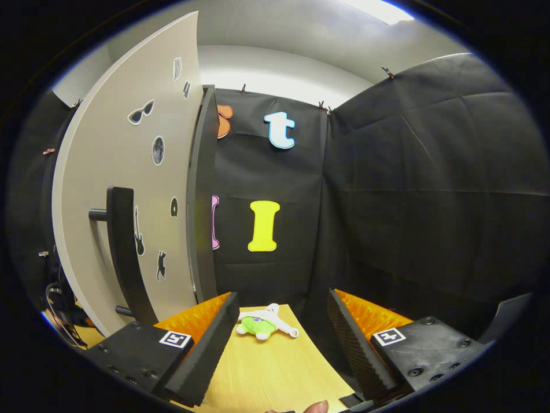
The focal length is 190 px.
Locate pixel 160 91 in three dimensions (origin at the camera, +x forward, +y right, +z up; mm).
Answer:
(171, -158, 179)

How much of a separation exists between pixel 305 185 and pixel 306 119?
527mm

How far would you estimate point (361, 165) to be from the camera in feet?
2.767

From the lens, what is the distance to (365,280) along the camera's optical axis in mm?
748

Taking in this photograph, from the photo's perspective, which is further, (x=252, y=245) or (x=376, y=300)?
(x=252, y=245)

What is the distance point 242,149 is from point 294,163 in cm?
33.1

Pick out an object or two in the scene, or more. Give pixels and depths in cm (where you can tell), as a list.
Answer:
- small plush toy [264, 323]: 56.9 cm
- ceiling light panel [373, 8]
- white room wall [280, 70]: 106.9 cm

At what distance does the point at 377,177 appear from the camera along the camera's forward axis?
0.739 meters

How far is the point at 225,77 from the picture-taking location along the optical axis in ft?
3.133

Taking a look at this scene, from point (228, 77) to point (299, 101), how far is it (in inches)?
21.10

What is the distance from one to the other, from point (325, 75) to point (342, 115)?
683 mm

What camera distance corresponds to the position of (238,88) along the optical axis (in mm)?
982

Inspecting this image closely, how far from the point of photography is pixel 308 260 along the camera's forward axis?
1189mm

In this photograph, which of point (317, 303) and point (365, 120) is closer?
point (365, 120)

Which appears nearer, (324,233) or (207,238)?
(207,238)

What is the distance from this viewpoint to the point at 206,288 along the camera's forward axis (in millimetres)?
496

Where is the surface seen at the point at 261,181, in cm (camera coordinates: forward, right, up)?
(104.0, -7.5, 16.3)

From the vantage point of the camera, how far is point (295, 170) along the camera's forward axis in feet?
3.658
